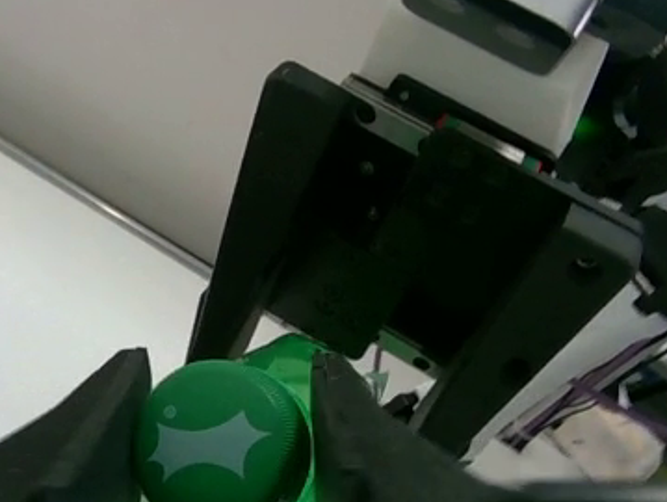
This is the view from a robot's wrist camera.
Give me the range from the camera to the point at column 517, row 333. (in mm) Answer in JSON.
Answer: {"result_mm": 198}
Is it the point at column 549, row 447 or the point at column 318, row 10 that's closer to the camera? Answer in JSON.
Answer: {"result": "point at column 318, row 10"}
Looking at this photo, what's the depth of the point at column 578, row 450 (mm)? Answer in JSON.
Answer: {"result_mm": 1062}
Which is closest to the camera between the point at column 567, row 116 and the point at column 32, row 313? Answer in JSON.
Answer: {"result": "point at column 567, row 116"}
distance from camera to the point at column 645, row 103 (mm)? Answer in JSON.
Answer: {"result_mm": 293}
